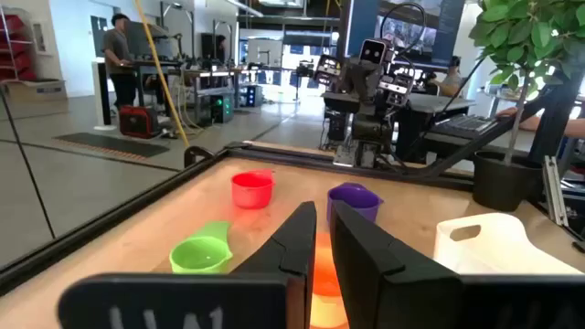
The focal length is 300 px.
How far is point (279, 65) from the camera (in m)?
4.618
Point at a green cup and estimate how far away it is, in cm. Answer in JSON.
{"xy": [199, 256], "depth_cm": 37.1}
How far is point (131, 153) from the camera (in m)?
3.302
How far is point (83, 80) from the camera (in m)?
5.253
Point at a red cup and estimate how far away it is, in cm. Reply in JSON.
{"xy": [252, 183], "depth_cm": 56.0}
